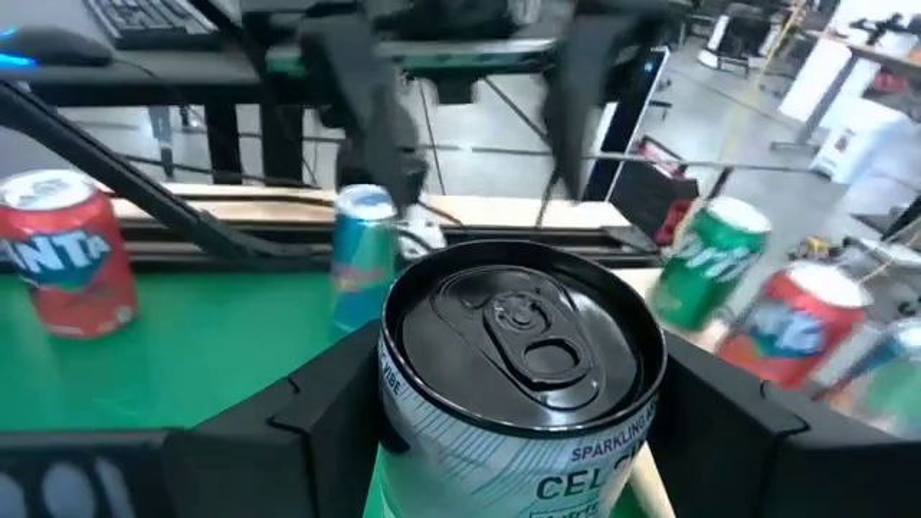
| Euclidean distance to the glossy metal can located at (521, 377) from fingertips | 28 mm |
